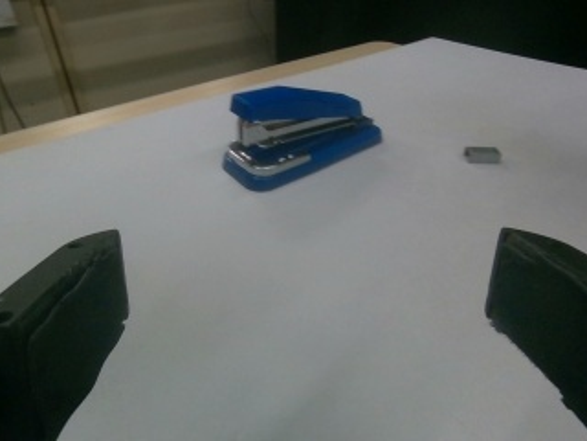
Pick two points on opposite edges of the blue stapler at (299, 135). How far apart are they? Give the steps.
Real size: about 6.2 cm
Edge pixels: (291, 89), (307, 174)
Apparent size = sqrt((307 - 291)^2 + (174 - 89)^2) = 86 px
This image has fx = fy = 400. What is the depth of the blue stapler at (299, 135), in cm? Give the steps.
Distance from the camera = focal length * real size / apparent size = 400 * 6.2 / 86 = 28.8 cm
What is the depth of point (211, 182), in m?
0.295
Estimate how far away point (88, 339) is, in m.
0.075
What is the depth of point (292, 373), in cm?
17.2
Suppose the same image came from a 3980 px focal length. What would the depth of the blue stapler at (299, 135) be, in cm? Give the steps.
Distance from the camera = focal length * real size / apparent size = 3980 * 6.2 / 86 = 286.9 cm
